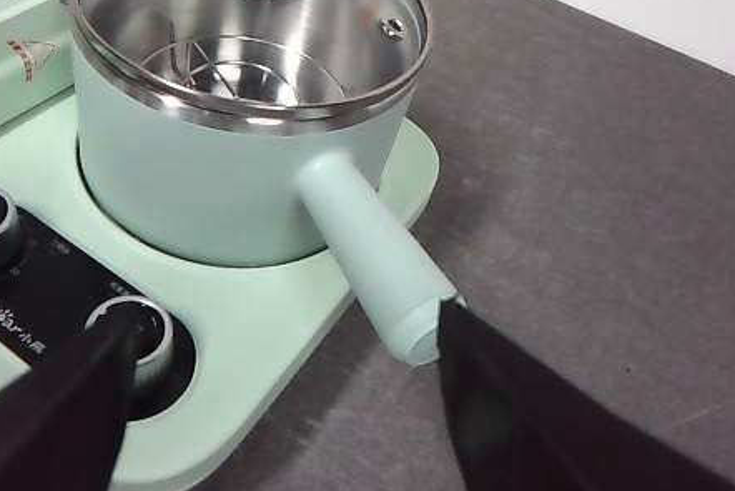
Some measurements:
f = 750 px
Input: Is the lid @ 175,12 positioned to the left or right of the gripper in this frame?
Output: The lid @ 175,12? left.
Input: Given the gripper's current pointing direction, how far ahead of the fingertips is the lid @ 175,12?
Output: 26.1 cm.
